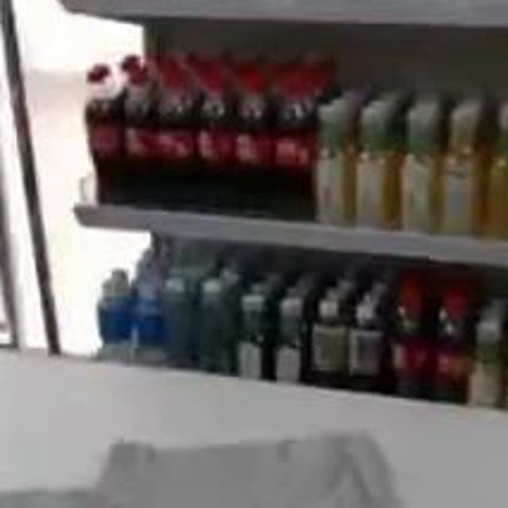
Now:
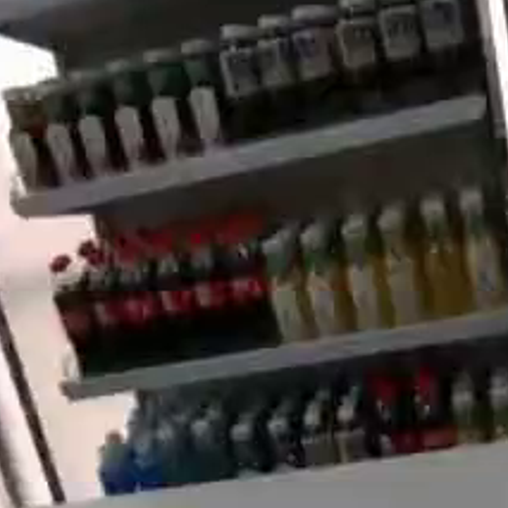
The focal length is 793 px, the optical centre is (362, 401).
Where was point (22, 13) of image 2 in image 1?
out of view
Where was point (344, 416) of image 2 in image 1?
[363, 314]
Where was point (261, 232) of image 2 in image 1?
[321, 93]
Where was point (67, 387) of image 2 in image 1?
[81, 210]
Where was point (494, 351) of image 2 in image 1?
out of view
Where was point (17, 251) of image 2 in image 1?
[53, 47]
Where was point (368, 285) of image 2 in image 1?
[422, 182]
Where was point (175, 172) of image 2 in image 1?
[243, 3]
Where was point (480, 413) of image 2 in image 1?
[504, 347]
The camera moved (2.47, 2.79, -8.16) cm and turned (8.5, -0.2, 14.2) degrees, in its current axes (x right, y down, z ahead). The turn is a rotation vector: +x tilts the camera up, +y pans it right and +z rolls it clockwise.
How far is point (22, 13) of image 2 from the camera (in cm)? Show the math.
Same point in image 1: out of view, so can't triangulate
Depth ≈ 138.7 cm
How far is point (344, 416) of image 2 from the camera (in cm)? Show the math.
Same point in image 1: (363, 314)
Lens distortion: small
With the camera's turn undone = (363, 314) rotated by (-8.5, 0.2, -14.2) degrees = (359, 433)
Shift in y = 433 − 416 = 17 px
Pixels from centre = 433 − 401 = 32 px
Depth = (focal length × move down − pixels from centre × move ahead) ÷ shift = (793 × 2.79 − 32 × (-8.16)) ÷ 17 = (2212.47 − (-261.12)) ÷ 17 = 2473.59 ÷ 17 = 145.5 cm
